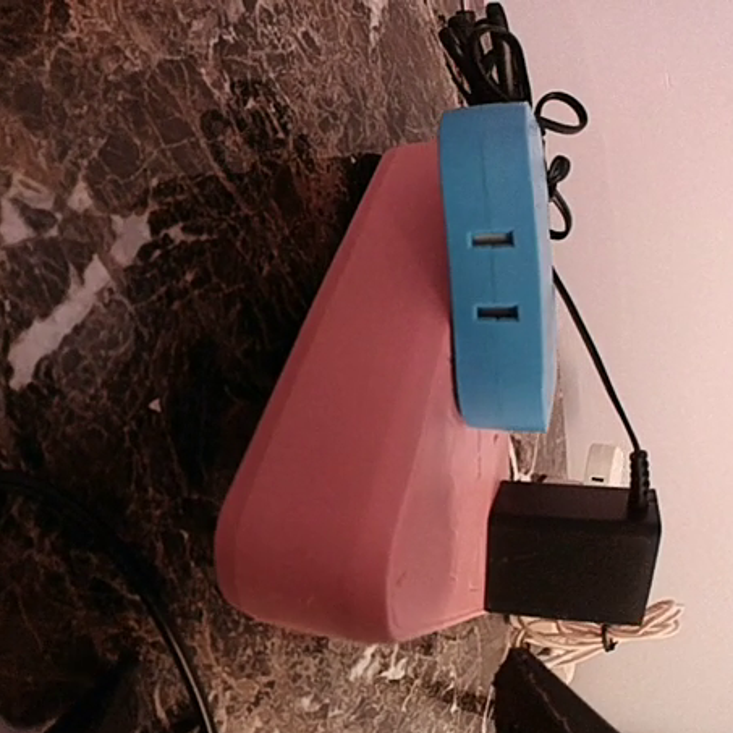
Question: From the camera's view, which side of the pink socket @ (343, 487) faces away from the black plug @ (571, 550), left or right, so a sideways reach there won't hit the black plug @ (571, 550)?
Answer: Left

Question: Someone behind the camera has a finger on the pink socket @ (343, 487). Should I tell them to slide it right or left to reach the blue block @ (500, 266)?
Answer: Right

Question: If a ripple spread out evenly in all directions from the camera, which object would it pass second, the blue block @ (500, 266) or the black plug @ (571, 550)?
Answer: The black plug

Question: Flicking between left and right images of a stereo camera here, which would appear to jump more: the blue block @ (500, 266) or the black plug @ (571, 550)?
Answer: The blue block

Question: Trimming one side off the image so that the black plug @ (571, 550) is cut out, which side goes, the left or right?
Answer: Right

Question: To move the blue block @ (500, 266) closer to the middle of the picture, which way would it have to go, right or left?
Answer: Left

